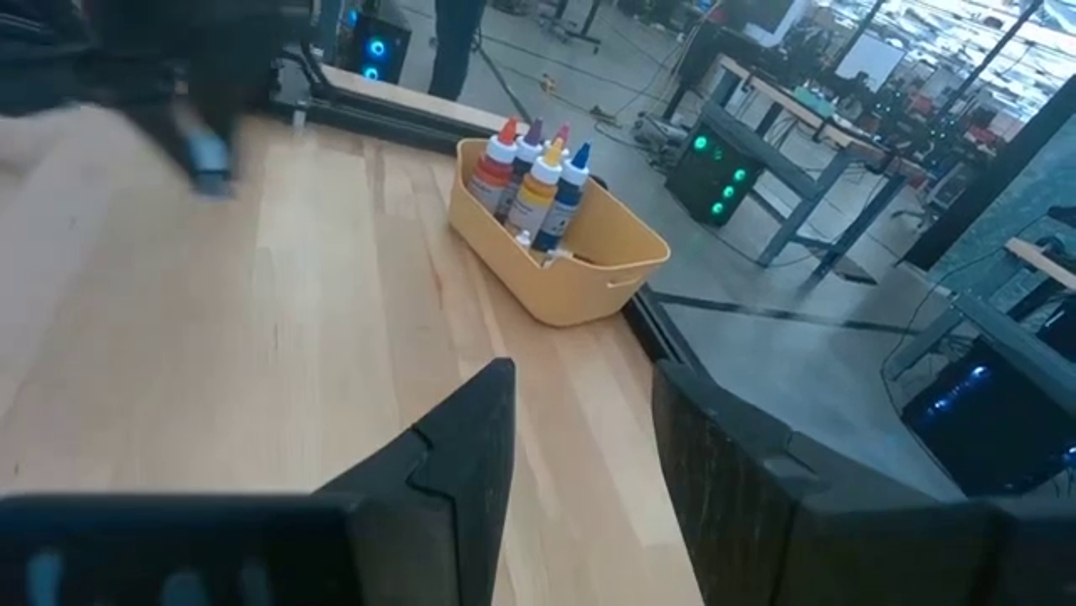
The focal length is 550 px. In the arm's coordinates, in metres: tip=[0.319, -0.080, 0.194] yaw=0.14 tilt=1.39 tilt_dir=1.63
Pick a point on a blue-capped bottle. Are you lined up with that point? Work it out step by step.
Blue-capped bottle: at (577, 174)
Where the gripper would land if lowered straight down: below the picture
Error right in the picture ≈ 0.066 m
Error up in the picture ≈ 0.429 m
Picture right, in the arm's axes = (cos(yaw), sin(yaw)) = (cos(0.14), sin(0.14)) = (0.990, 0.140)
Picture up, in the arm's axes = (-sin(yaw), cos(yaw)) = (-0.140, 0.990)
Move = error right × picture right + error up × picture up = 0.066 × (0.990, 0.140) + 0.429 × (-0.140, 0.990) = (0.005, 0.434) m
New position = tip + move = (0.319, -0.080) + (0.005, 0.434) = (0.324, 0.354) m
Length of the move = √(0.005² + 0.434²) = 0.434 m
Lined up (within 0.02 m)? 0.434 ≥ 0.02, so no
